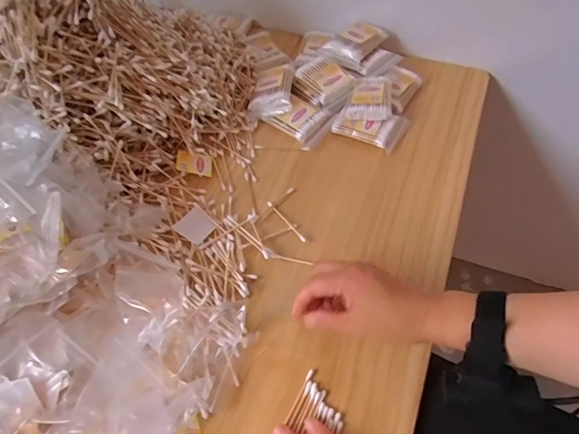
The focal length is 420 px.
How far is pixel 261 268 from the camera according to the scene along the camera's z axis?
45.4cm

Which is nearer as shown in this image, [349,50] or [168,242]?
[168,242]

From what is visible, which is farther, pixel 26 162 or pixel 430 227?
pixel 430 227

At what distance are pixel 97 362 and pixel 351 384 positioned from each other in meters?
0.23

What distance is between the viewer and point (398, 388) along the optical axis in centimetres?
38.6

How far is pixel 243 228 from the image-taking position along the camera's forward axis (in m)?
0.47

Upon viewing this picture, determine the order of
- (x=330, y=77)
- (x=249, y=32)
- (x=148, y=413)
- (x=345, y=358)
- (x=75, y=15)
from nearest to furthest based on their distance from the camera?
(x=148, y=413) < (x=345, y=358) < (x=75, y=15) < (x=330, y=77) < (x=249, y=32)

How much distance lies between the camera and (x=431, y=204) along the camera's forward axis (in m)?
0.50

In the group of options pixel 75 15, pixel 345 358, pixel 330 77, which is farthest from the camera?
pixel 330 77

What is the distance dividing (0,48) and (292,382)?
44.6 centimetres

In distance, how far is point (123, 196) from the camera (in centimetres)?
49.2

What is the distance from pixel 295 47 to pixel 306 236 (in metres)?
0.38

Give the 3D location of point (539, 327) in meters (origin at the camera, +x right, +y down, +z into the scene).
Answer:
(0.181, 0.080, 0.302)

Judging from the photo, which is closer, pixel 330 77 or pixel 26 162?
pixel 26 162

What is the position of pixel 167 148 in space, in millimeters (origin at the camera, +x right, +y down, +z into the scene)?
(-157, -89, 538)

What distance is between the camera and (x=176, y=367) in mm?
393

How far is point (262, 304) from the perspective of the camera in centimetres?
43.3

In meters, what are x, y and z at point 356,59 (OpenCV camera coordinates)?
(0.093, -0.218, 0.582)

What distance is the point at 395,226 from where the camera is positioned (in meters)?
0.49

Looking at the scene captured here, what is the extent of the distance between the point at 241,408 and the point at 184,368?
0.216 feet

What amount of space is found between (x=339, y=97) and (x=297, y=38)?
200 millimetres

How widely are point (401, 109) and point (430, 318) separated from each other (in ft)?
1.08

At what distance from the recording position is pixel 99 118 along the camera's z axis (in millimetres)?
489
